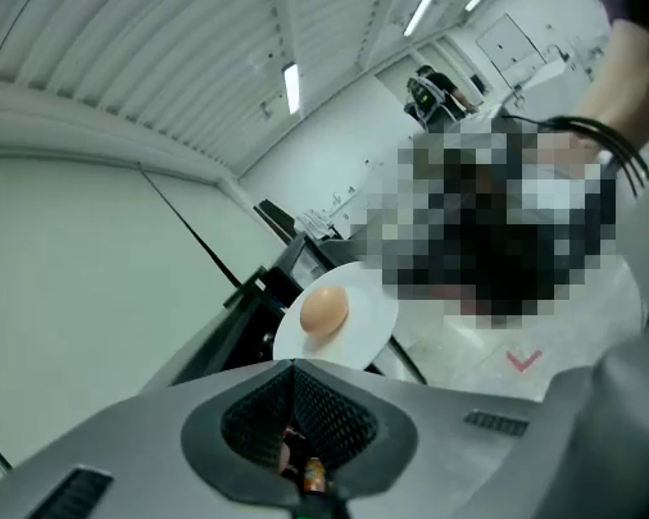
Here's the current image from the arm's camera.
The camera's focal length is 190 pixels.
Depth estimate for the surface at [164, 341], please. 0.68 m
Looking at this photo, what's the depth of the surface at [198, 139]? 2.11 m
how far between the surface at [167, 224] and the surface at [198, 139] 1.72 m
